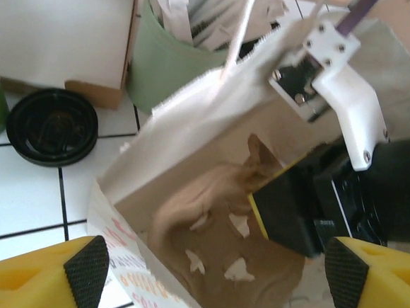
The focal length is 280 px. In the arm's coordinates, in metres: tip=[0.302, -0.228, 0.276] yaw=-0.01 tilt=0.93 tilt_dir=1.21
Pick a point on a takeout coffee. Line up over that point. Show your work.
Takeout coffee: pixel (51, 126)
Where the gripper would land: (118, 258)
Error right in the image ~ -0.091 m
Error up in the image ~ 0.139 m
Image right, in the arm's axes = (cos(yaw), sin(yaw)) = (cos(-0.01), sin(-0.01)) = (1.000, -0.010)
Image up, in the arm's axes = (-sin(yaw), cos(yaw)) = (0.010, 1.000)
Move = error right * image right + error up * image up = -0.091 * (1.000, -0.010) + 0.139 * (0.010, 1.000) = (-0.090, 0.140) m
New position = tip + move = (0.302, -0.228) + (-0.090, 0.140) = (0.212, -0.088) m
Distance to move = sqrt((-0.090)**2 + 0.140**2) = 0.166 m
Lined up already (within 0.02 m)? 0.166 >= 0.02, so no
